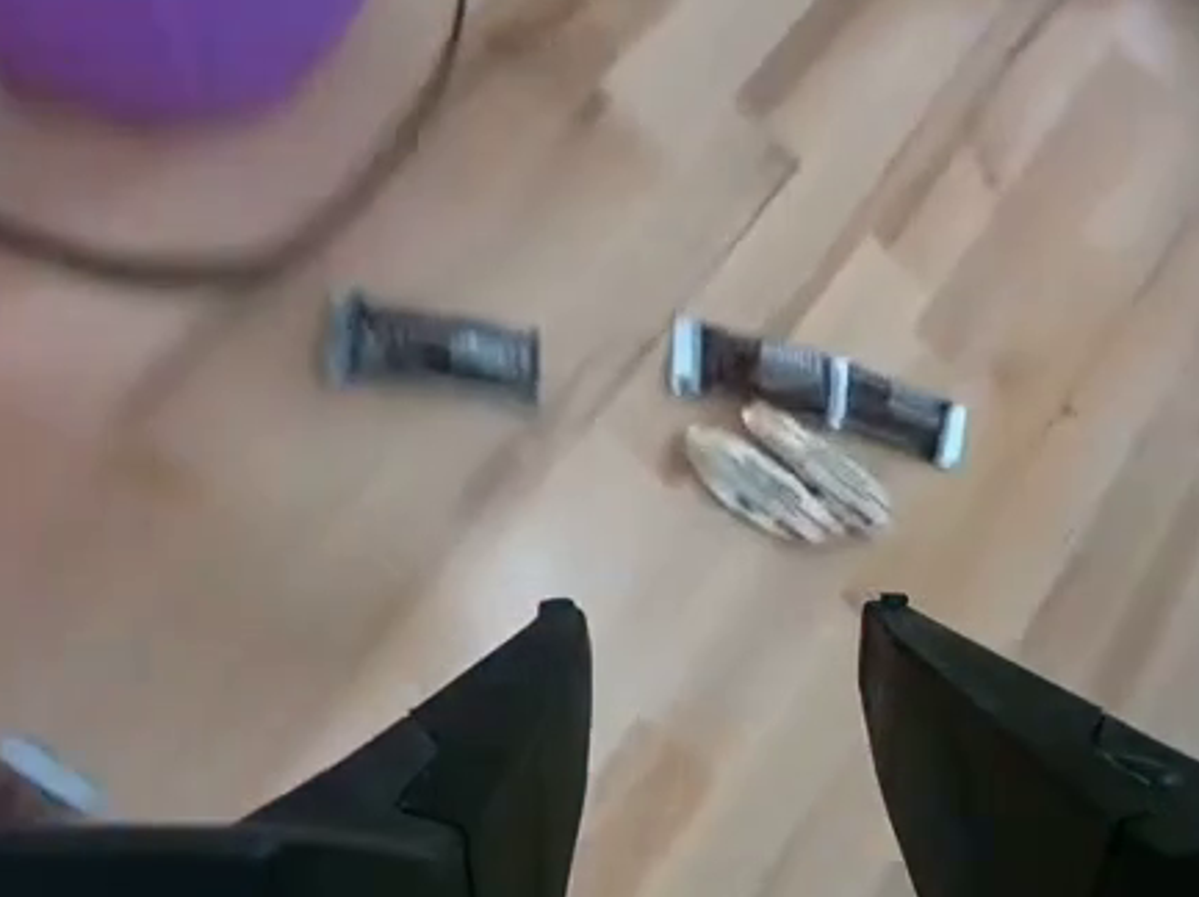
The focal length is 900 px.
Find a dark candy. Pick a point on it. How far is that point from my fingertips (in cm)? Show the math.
Where the fingertips would meet: at (730, 639), depth ≈ 11.0 cm
Dark candy: at (433, 350), depth ≈ 33.3 cm
Forward = object depth - fingertip depth = 33.3 - 11.0 = 22.3 cm
Right of the fingertips ≈ -9.0 cm
Down from the fingertips ≈ -6.8 cm
Distance = √(forward² + right² + down²) = √(22.3² + (-9.0)² + (-6.8)²) = 25.0 cm
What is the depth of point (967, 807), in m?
0.08
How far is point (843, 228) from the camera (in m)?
0.41
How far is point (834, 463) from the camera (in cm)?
37.8
